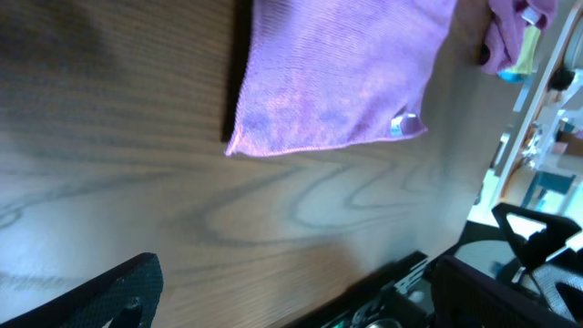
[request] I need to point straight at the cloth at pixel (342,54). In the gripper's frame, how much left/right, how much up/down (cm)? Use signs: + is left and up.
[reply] [-4, 5]
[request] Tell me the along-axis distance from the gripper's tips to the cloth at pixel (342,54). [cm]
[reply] 20
